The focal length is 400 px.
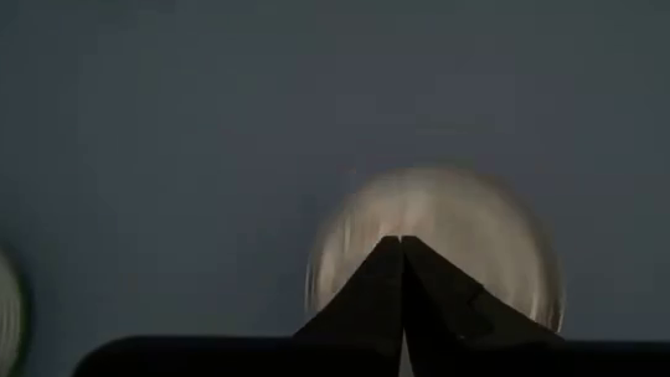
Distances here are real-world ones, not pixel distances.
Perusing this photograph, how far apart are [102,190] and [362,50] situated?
0.437 feet

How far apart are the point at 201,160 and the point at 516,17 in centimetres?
16.2

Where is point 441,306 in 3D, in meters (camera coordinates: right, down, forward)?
(0.018, 0.020, 0.066)

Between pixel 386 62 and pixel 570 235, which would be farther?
pixel 386 62

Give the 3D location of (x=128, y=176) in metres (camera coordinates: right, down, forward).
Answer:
(-0.091, -0.005, 0.183)

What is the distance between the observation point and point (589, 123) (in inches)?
6.74

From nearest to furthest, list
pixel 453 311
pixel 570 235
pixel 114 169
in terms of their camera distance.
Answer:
pixel 453 311, pixel 570 235, pixel 114 169

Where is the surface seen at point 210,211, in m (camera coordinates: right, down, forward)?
(-0.053, 0.010, 0.177)

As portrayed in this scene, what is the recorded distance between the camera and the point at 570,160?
168mm

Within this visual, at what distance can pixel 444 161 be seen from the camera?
0.567 ft

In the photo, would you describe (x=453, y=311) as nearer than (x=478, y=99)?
Yes

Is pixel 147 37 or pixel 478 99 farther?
pixel 147 37

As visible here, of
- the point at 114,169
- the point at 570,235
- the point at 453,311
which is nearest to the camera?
the point at 453,311

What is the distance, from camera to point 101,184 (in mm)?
183

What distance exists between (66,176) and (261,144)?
0.088m

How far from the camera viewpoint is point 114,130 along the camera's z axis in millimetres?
189

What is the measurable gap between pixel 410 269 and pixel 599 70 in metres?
0.159

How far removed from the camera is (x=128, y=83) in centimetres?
19.4

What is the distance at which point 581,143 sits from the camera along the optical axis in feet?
0.556

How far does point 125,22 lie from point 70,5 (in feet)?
0.105

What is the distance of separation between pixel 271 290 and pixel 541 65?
15.7 cm

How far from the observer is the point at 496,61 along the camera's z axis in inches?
7.15

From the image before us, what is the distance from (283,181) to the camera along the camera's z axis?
0.580 feet
